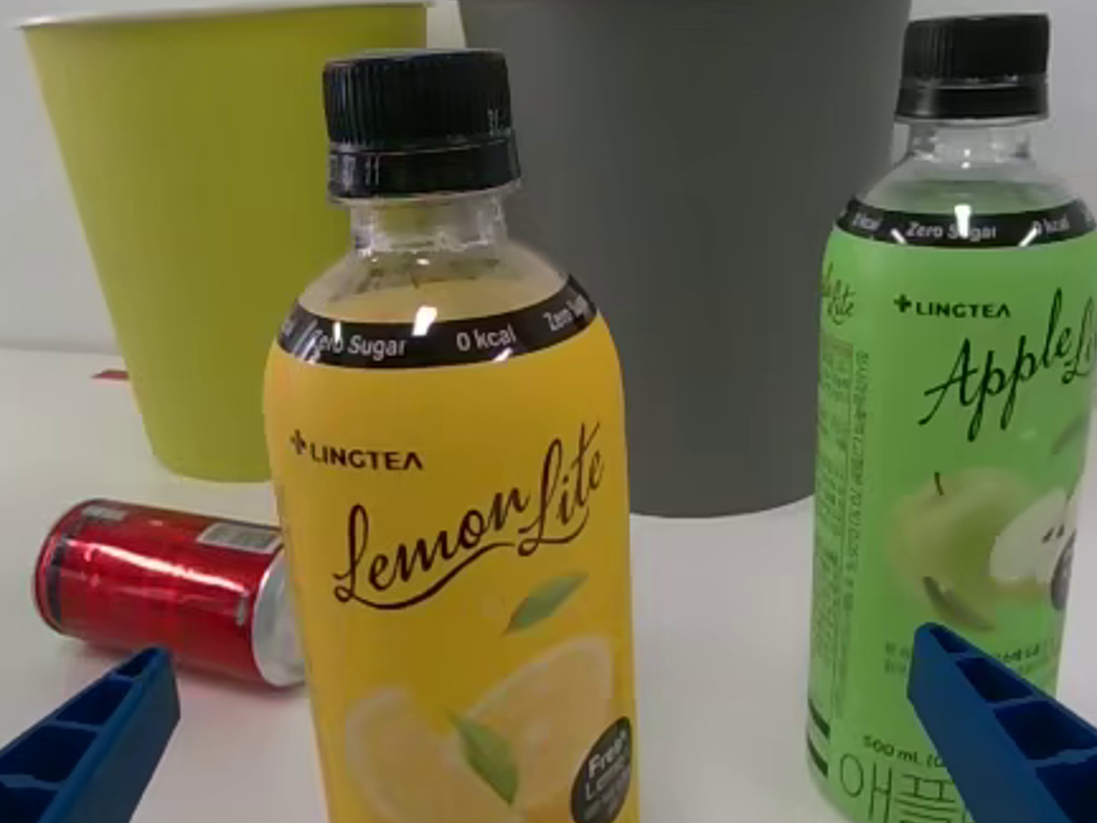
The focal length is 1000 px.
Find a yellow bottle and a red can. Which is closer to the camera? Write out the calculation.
Yellow bottle: pixel (468, 654), depth ≈ 15.9 cm
Red can: pixel (168, 585), depth ≈ 33.7 cm
Comparison: 15.9 < 33.7
Closer: yellow bottle
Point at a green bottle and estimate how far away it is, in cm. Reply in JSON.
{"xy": [958, 504], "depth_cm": 22.4}
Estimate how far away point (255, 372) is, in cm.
48.1
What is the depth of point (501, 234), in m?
0.17
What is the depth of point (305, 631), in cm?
17.1
